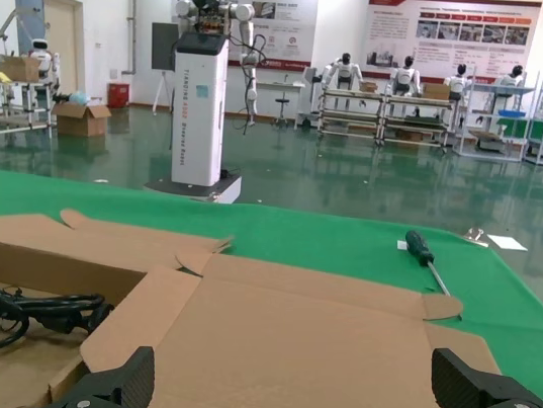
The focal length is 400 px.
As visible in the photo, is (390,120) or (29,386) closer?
(29,386)

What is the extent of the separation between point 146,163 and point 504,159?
190.90 inches

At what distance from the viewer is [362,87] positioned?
606.5 cm

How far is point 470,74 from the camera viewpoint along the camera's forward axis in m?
6.07

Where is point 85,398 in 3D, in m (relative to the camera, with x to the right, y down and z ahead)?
(-0.052, 0.055, 0.111)

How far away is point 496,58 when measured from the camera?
5956 mm

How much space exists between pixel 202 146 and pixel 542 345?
2253mm

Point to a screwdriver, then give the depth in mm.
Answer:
[424, 251], 653 mm

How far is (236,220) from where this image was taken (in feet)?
2.49

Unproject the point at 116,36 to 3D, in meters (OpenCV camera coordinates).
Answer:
(-2.622, -2.829, 6.538)

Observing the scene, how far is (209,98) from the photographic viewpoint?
2.43 metres

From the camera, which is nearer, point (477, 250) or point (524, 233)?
point (477, 250)

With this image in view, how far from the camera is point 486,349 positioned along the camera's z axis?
0.40 meters

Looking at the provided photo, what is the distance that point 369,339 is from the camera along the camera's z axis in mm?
396

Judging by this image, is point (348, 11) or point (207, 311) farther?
point (348, 11)

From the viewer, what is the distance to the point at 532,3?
567.5cm

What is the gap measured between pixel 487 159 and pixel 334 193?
3141 millimetres

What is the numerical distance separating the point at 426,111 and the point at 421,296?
5.88 m
